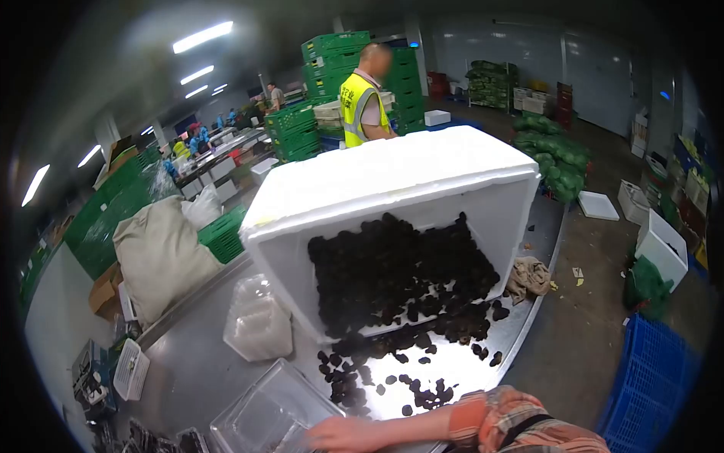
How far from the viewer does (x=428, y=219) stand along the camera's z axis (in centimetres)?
76.4

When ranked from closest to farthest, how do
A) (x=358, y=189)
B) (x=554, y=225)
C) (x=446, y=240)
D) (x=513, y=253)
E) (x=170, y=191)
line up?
(x=358, y=189) → (x=513, y=253) → (x=446, y=240) → (x=554, y=225) → (x=170, y=191)

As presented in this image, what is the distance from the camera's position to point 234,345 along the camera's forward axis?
0.537 metres

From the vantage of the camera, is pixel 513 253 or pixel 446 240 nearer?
pixel 513 253

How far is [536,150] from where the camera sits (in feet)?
6.910

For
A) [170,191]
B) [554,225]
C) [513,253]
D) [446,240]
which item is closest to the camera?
[513,253]

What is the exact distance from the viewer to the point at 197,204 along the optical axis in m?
2.047

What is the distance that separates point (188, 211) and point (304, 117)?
1565mm

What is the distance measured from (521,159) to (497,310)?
45.9 centimetres

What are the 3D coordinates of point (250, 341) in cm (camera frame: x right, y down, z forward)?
(-31.5, 31.7, 54.4)

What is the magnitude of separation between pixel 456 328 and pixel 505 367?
0.617ft

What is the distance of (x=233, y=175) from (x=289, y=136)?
7.673ft

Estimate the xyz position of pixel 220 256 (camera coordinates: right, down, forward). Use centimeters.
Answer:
(-124.8, 25.6, 178.7)

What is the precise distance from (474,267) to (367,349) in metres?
0.403

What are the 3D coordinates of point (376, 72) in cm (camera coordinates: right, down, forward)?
(7.6, -88.9, 114.1)

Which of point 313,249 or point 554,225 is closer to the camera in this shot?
point 313,249

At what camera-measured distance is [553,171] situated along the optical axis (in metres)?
1.792

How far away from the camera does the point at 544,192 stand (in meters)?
1.894

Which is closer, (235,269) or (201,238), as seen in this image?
(235,269)

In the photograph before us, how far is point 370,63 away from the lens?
3.660ft

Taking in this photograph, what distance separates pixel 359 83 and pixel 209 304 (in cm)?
140.2

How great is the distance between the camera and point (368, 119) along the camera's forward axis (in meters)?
1.216

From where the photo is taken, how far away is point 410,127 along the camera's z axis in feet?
9.787
